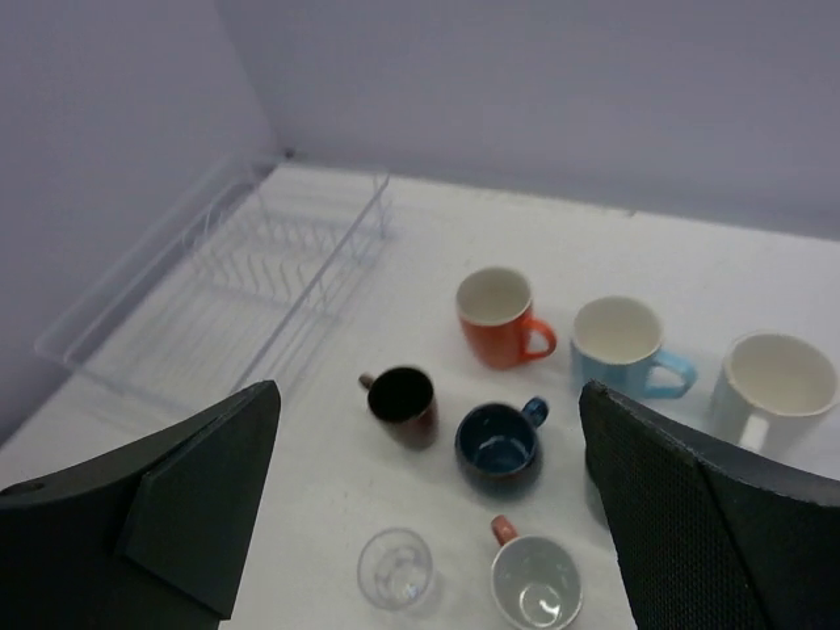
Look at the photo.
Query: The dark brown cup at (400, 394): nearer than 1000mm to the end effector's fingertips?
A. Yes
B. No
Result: A. Yes
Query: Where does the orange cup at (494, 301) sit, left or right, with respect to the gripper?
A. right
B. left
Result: A. right
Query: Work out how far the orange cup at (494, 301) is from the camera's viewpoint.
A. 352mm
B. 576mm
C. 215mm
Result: B. 576mm
